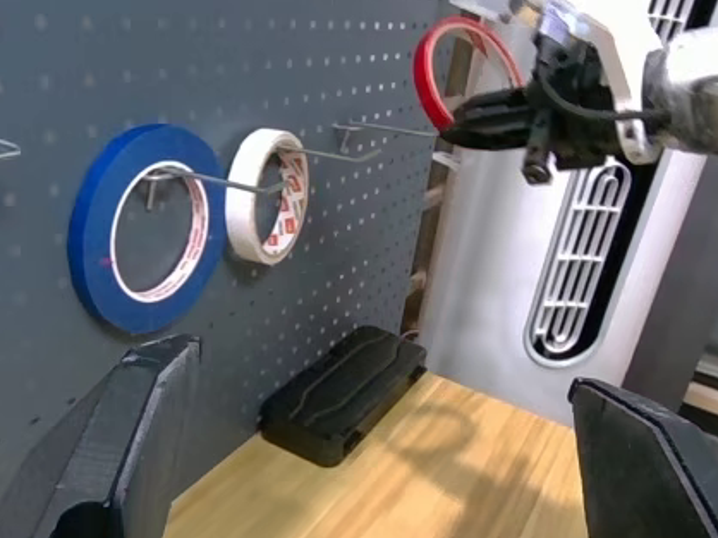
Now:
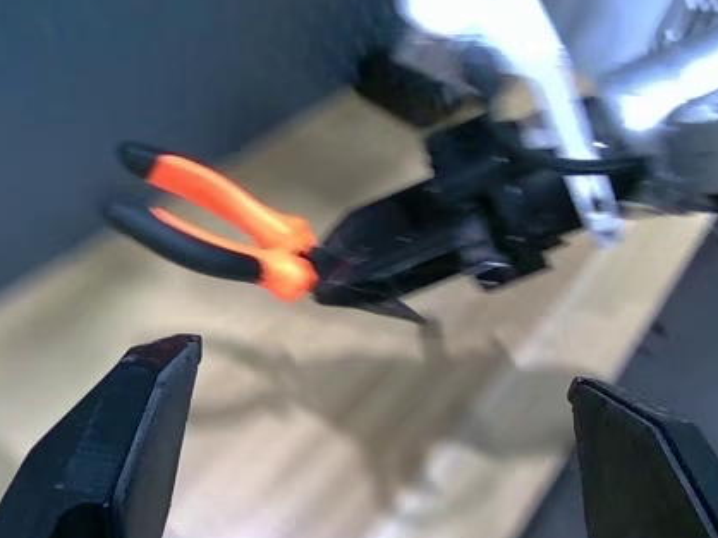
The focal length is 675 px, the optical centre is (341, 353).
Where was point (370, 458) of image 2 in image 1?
out of view
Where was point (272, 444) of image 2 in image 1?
out of view
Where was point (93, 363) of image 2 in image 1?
out of view
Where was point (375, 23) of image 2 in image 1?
[293, 368]
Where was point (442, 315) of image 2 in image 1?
out of view
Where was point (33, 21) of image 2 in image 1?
out of view
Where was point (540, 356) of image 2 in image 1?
out of view
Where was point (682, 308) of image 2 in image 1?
out of view
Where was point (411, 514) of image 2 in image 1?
out of view
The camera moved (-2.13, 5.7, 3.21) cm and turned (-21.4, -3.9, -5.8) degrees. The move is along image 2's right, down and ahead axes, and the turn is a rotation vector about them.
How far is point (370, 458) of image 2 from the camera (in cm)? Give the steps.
Match in image 1: out of view, so can't triangulate
Depth by eye: about 34.6 cm
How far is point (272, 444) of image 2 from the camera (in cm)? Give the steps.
Match in image 1: out of view, so can't triangulate
Depth by eye: about 34.7 cm
